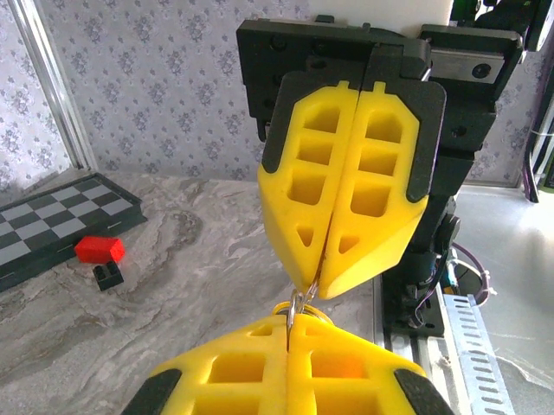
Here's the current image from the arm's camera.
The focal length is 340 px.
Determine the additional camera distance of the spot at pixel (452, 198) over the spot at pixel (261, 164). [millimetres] roughly 254 millimetres
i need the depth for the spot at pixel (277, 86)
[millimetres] roughly 139 millimetres
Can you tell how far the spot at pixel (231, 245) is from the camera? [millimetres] roughly 549 millimetres
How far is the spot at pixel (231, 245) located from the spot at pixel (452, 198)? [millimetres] roughly 331 millimetres
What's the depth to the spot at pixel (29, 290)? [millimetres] roughly 474 millimetres
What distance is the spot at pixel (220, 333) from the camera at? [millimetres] roughly 407 millimetres
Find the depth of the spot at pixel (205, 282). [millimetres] roughly 479 millimetres
